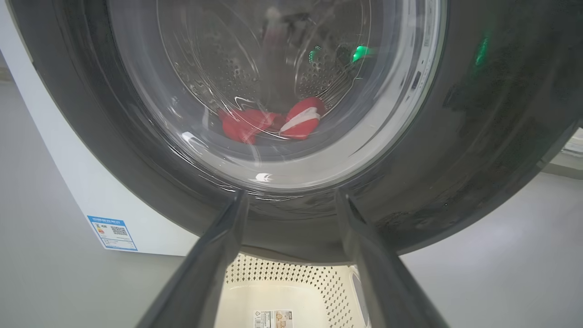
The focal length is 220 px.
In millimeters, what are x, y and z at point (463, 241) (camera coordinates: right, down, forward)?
(582, 275, 727)

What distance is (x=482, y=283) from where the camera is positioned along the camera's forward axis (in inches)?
23.86

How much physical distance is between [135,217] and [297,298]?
368 millimetres

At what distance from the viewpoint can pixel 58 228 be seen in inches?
19.69

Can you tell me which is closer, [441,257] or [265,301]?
[265,301]

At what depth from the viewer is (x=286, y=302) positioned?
471mm

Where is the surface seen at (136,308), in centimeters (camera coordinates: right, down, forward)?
(-29.9, 28.7, 41.1)

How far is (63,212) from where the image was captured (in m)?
0.532

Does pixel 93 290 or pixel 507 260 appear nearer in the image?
pixel 93 290

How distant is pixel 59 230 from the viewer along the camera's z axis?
0.497 meters

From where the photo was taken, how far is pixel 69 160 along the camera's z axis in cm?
31.0

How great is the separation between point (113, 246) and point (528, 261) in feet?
4.011

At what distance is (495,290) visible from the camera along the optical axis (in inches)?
23.41

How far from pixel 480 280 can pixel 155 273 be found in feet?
2.828

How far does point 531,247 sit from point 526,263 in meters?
0.125

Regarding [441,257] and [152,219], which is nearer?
[152,219]

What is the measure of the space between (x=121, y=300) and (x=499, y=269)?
40.10 inches

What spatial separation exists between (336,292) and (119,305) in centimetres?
42.7

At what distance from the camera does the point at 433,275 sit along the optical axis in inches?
23.59

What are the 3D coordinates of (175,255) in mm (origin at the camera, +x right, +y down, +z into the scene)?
(-259, 212, 487)

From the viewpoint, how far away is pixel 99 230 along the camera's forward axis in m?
0.420
